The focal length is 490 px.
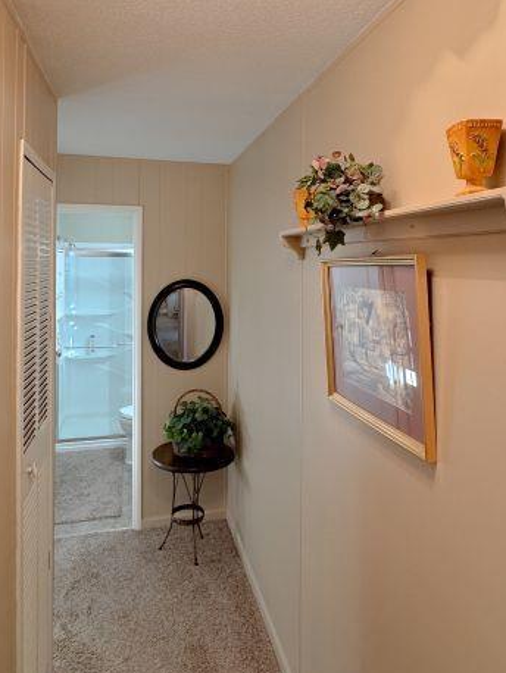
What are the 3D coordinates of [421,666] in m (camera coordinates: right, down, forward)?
(0.42, 0.79, 1.35)

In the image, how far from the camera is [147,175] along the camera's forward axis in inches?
134

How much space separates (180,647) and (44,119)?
2490 millimetres

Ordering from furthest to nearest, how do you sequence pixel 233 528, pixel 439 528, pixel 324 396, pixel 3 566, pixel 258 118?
1. pixel 233 528
2. pixel 258 118
3. pixel 324 396
4. pixel 3 566
5. pixel 439 528

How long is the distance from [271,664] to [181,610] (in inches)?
23.2

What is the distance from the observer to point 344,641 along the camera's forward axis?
1.79 metres

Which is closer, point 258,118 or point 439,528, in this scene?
point 439,528

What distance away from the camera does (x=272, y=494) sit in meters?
2.61

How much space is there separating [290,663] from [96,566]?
144 cm

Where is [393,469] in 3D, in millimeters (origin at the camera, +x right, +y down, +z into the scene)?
(389, 347, 1421)

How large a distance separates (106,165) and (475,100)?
2.89 meters

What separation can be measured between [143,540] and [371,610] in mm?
2310

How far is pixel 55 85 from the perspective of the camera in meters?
1.91

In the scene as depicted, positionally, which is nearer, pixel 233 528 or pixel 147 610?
pixel 147 610

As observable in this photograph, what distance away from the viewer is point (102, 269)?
5467 mm

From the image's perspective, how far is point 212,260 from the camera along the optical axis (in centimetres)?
363

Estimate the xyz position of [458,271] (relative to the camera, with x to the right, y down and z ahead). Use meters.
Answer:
(0.46, -0.16, 1.08)

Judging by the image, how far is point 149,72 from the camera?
1786mm

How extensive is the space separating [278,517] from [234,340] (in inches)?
52.9

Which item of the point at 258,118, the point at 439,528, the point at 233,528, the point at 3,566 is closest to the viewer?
the point at 439,528

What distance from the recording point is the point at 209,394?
3.73 metres

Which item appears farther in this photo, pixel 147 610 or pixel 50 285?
pixel 147 610

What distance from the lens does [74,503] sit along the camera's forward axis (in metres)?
4.22
